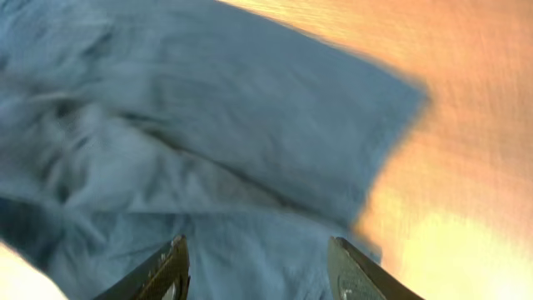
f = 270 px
Question: Approach-axis distance from fingertips to the blue fabric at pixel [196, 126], please. [cm]
Answer: ~16.1 cm

Question: If the gripper were to line up with the blue fabric, would it shift left or right?
Answer: left

